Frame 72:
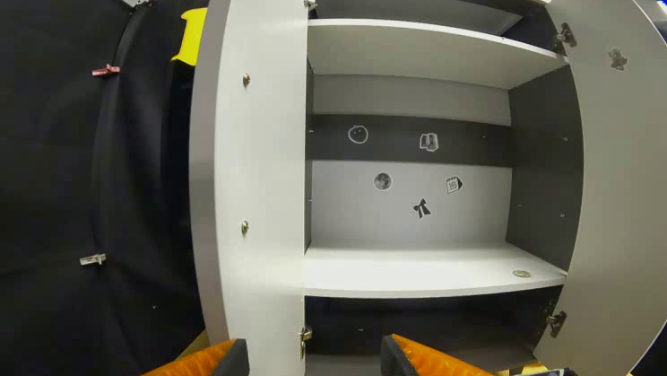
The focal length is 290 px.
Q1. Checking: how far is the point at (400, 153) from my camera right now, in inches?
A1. 25.2 in

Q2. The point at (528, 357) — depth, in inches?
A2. 14.4 in

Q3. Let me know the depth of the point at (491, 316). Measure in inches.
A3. 22.0 in

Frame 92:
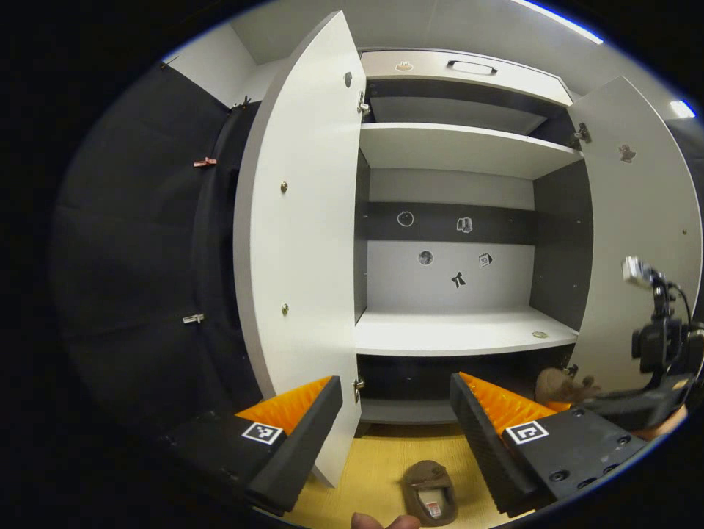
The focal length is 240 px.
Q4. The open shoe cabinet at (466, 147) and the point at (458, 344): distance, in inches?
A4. 18.0 in

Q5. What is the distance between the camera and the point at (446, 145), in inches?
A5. 16.0 in

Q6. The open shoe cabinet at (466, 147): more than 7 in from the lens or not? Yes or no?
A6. yes

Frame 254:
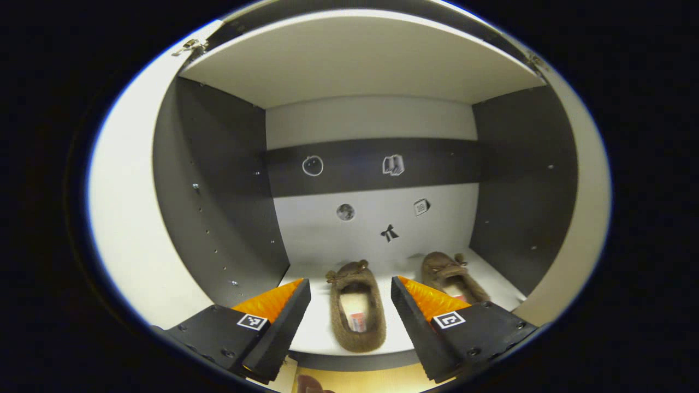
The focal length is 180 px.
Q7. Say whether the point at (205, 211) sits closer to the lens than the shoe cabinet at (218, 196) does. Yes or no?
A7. yes

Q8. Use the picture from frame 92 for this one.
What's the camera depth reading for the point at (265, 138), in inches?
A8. 4.9 in

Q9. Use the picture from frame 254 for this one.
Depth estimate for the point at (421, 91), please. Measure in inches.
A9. 10.5 in

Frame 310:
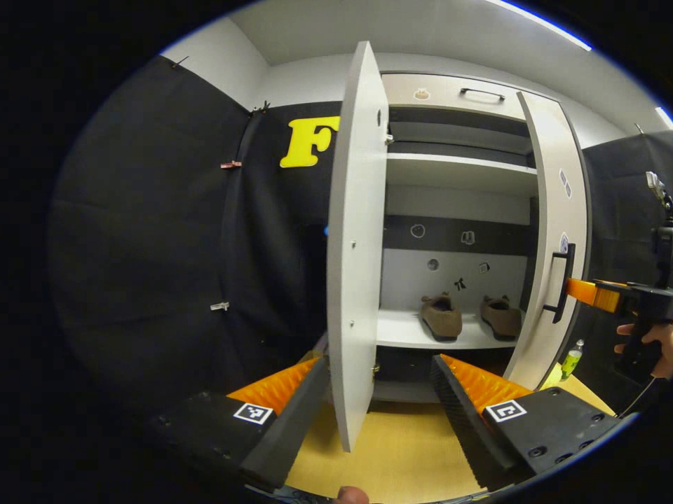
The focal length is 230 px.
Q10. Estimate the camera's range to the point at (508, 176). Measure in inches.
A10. 15.5 in

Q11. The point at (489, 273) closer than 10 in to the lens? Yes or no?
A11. no

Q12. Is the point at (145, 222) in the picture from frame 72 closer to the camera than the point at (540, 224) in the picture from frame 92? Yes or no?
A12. no

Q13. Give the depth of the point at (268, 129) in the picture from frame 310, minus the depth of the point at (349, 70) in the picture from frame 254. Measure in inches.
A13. 30.6 in

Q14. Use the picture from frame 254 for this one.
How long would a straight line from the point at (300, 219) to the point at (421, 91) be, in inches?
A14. 16.0 in

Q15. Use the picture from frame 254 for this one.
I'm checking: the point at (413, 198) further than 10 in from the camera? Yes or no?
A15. yes

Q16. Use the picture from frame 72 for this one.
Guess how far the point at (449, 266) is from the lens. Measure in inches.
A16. 18.6 in

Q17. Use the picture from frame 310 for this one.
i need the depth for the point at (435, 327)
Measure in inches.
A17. 17.0 in

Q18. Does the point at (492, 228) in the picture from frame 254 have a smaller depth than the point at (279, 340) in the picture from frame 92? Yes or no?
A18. no

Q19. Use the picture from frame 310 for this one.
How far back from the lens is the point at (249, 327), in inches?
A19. 39.6 in

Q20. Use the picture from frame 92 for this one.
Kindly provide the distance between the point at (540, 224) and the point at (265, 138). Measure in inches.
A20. 27.1 in

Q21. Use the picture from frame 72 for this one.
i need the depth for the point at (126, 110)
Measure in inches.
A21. 29.8 in

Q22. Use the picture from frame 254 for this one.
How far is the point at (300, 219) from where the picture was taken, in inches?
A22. 14.6 in

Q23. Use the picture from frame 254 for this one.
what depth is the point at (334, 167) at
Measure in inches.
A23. 13.6 in

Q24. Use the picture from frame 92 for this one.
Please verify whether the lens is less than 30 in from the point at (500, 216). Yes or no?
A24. yes

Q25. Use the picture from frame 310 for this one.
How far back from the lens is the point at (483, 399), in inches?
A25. 2.6 in

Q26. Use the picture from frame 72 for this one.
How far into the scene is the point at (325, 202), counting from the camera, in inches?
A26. 25.6 in

